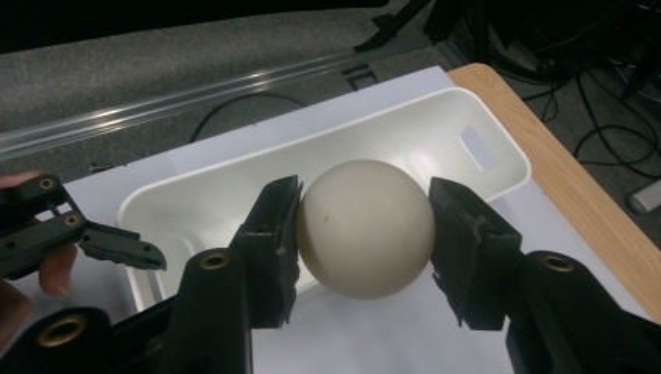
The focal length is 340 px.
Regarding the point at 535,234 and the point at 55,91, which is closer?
the point at 535,234

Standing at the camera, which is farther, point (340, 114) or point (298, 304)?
point (340, 114)

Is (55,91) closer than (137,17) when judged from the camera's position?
No

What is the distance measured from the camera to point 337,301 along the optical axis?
0.932 ft

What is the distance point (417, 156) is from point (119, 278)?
0.959 ft

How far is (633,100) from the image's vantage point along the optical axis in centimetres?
141.3

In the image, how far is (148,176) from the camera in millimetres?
312

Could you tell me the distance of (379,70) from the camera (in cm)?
135.2

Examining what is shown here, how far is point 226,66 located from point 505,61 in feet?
3.64

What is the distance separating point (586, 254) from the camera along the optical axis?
33.9 cm

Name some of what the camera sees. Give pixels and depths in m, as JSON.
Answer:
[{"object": "ball", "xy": [364, 228], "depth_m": 0.080}]

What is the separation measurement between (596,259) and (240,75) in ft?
3.91

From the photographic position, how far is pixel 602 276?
331mm

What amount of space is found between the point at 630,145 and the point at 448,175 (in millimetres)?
1417

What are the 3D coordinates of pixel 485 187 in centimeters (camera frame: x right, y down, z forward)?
(13.6, 0.1, 29.5)

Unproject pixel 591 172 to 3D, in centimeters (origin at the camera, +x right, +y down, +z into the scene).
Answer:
(94.5, -5.2, 121.4)

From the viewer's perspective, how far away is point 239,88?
1225 mm

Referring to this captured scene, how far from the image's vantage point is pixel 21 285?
258 millimetres
